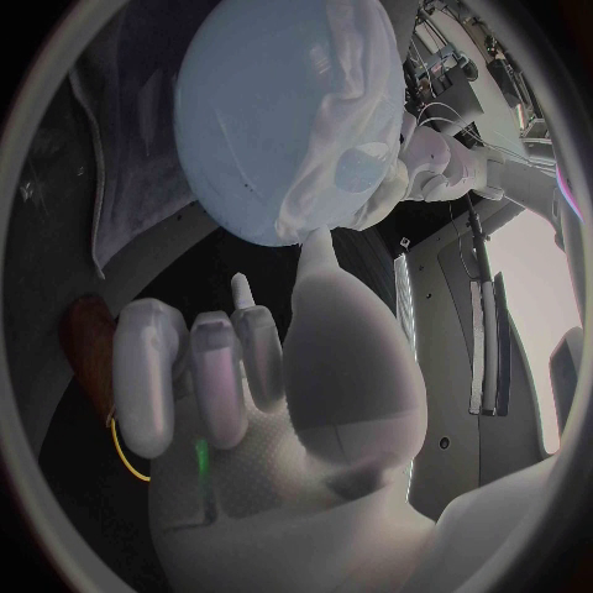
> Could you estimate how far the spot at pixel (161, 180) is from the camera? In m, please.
approx. 0.131 meters
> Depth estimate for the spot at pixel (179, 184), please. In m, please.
approx. 0.161 meters
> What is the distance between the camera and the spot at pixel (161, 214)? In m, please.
approx. 0.164 meters
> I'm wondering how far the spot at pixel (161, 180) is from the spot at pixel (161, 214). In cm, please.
approx. 4.4 centimeters
